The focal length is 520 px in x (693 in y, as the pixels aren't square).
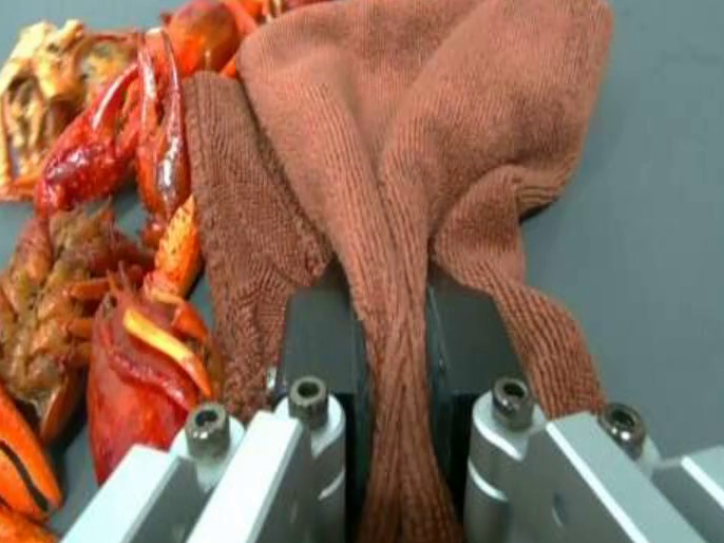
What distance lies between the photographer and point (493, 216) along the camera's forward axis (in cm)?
14.5

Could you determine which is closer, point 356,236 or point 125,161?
point 356,236

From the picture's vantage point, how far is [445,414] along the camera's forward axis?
0.10 meters

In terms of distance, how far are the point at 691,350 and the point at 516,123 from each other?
0.239ft

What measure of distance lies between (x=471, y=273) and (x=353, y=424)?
0.05m

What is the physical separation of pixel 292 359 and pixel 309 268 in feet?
0.15

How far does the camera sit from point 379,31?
17.1cm

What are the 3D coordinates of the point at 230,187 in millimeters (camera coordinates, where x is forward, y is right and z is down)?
(150, -39, -19)

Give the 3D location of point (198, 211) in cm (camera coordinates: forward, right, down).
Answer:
(14.9, -4.8, -1.3)

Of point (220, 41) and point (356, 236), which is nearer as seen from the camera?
point (356, 236)

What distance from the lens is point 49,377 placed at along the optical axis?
147mm

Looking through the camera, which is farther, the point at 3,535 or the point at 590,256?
the point at 590,256

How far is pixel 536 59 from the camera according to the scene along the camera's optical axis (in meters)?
0.16

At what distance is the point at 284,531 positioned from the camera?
0.07m

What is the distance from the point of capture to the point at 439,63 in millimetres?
160

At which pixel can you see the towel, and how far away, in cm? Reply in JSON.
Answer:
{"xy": [400, 135], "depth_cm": 13.9}

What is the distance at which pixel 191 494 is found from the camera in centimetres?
7.9

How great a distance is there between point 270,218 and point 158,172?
4.2 centimetres
